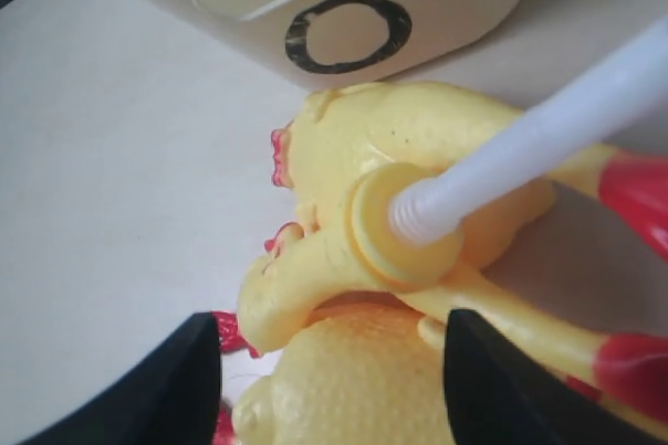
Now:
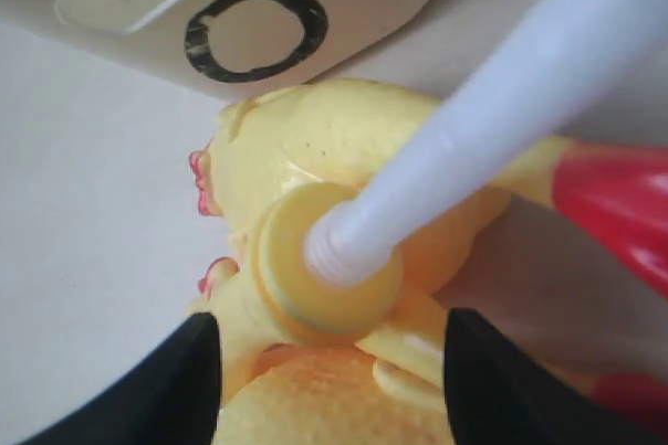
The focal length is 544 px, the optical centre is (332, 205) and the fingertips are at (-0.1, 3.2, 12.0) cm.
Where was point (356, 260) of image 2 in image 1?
[434, 223]
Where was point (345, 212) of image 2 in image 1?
[429, 186]
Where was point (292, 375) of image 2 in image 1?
[348, 323]
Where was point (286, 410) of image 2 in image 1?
[344, 347]
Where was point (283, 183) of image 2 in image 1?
[363, 163]
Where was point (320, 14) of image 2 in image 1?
[406, 23]
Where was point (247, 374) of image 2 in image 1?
[304, 321]
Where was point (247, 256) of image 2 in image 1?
[339, 214]
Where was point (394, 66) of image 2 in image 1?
[464, 74]
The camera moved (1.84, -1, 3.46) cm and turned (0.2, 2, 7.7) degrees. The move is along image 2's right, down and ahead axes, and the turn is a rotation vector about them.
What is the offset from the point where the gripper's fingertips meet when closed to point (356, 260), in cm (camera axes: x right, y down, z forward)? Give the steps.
Match in image 1: (434, 223)
Lens distortion: small
With the camera's turn undone = (434, 223) rotated by (-0.2, -2, -7.7) degrees = (416, 212)
Shift in x = 416 - 356 = 60 px
Pixels from centre = 416 - 332 = 84 px
Depth = (focal length * move right - pixels from centre * move ahead) / shift = (544 * 1.84 - 84 * 3.46) / 60 = (1000.96 - 290.64) / 60 = 710.32 / 60 = 11.8 cm
Right of the camera = (x - centre x) * depth / focal length = (356 - 332) * 11.8 / 544 = 0.5 cm
Down from the camera = (y - centre y) * depth / focal length = (260 - 205) * 11.8 / 544 = 1.2 cm
Offset = (right, down, depth) - fingertips = (0.5, 1.2, 11.8) - (-0.1, 3.2, 12.0) = (0.6, -2.0, -0.2) cm
Between the fingers? no
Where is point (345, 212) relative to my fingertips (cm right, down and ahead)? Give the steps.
Match in image 1: (429, 186)
Lens distortion: small
With the camera's turn undone = (429, 186) rotated by (-0.2, -2, -7.7) degrees = (406, 177)
Shift in x = 406 - 345 = 61 px
Pixels from centre = 406 - 332 = 74 px
Depth = (focal length * move right - pixels from centre * move ahead) / shift = (544 * 1.84 - 74 * 3.46) / 61 = (1000.96 - 256.04) / 61 = 744.92 / 61 = 12.2 cm
Right of the camera = (x - centre x) * depth / focal length = (345 - 332) * 12.2 / 544 = 0.3 cm
Down from the camera = (y - centre y) * depth / focal length = (212 - 205) * 12.2 / 544 = 0.2 cm
Offset = (right, down, depth) - fingertips = (0.3, 0.2, 12.2) - (-0.1, 3.2, 12.0) = (0.4, -3.0, 0.2) cm
Between the fingers? no
